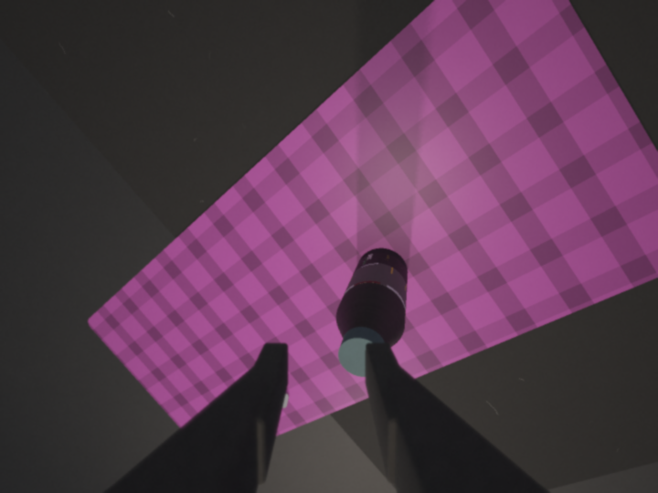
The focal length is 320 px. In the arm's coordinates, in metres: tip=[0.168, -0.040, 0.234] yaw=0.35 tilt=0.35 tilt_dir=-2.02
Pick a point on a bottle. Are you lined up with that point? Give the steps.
Bottle: pixel (372, 307)
Going straight down, the gripper lands at: (386, 209)
Error right in the picture ≈ 0.002 m
Error up in the picture ≈ -0.048 m
Picture right, in the arm's axes = (cos(yaw), sin(yaw)) = (cos(0.35), sin(0.35)) = (0.939, 0.343)
Picture up, in the arm's axes = (-sin(yaw), cos(yaw)) = (-0.343, 0.939)
Move = error right × picture right + error up × picture up = 0.002 × (0.939, 0.343) + (-0.048) × (-0.343, 0.939) = (0.018, -0.044) m
New position = tip + move = (0.168, -0.040) + (0.018, -0.044) = (0.186, -0.084) m
Length of the move = √(0.018² + (-0.044)²) = 0.048 m
Lined up (within 0.02 m)? 0.048 ≥ 0.02, so no
